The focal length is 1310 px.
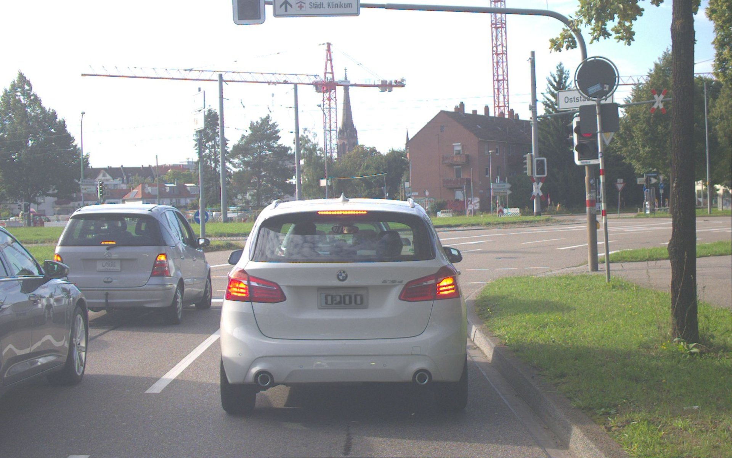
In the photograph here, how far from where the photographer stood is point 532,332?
526 inches

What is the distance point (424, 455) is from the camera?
8029 mm

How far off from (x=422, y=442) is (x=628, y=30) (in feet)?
21.2

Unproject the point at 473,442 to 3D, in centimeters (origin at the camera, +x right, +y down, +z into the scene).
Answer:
(71, 140, 846)

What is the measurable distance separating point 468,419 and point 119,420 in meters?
2.52

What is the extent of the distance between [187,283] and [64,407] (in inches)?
265

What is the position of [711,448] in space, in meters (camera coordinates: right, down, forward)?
(1.91, 1.22, 7.18)

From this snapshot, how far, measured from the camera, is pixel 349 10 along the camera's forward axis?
2648 centimetres

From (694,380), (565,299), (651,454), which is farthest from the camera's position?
(565,299)

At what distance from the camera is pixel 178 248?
16504mm

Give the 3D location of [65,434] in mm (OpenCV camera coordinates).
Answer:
(-1998, 1396, 8741)

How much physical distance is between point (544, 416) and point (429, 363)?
1183 millimetres

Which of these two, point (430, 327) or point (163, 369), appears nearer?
point (430, 327)

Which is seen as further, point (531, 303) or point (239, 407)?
point (531, 303)

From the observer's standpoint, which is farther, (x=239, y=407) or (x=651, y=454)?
(x=239, y=407)

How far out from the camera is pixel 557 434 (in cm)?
875

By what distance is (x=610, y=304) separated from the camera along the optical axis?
16642 millimetres

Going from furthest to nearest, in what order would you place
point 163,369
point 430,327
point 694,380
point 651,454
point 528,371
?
point 163,369, point 528,371, point 694,380, point 430,327, point 651,454

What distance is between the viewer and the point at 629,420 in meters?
8.13

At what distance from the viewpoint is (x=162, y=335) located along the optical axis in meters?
15.7

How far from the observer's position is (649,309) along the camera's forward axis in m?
15.5

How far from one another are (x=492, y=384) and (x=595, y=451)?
12.4 feet

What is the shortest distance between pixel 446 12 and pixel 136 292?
12.3 meters
